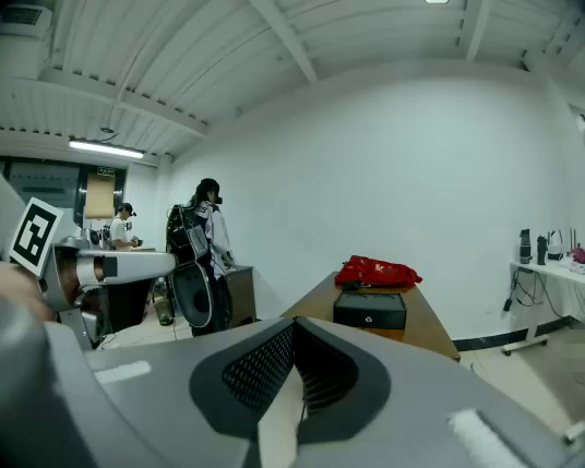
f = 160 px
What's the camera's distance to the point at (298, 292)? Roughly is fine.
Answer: About 1.5 m
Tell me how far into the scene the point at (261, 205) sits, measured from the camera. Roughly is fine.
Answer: About 1.8 m
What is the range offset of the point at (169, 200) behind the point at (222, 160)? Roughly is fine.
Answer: About 0.8 m
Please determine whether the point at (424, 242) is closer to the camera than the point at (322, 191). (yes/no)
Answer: Yes
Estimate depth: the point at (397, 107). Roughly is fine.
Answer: About 1.1 m
